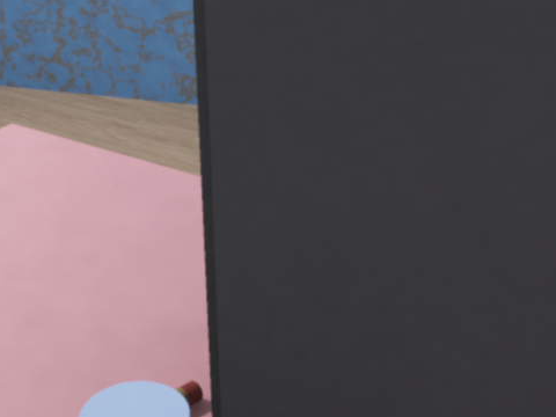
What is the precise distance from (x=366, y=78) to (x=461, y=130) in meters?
0.036

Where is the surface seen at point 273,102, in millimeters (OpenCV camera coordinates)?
(-1, -33, 287)

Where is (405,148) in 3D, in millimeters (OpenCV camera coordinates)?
(40, -19, 298)

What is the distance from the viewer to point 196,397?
71.8cm

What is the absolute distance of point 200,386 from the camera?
0.746 m

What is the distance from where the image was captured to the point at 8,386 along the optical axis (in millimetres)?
745

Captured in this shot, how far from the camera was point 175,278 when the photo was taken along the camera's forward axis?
2.942ft

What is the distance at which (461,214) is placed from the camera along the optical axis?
1.018 ft

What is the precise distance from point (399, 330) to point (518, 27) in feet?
0.366

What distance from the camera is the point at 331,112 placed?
290 millimetres

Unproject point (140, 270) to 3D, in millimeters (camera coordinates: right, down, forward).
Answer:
(-135, 61, 910)

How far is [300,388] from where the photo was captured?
33.7cm

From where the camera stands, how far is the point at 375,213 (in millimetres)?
307

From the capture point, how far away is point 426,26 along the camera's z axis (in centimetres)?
28.0
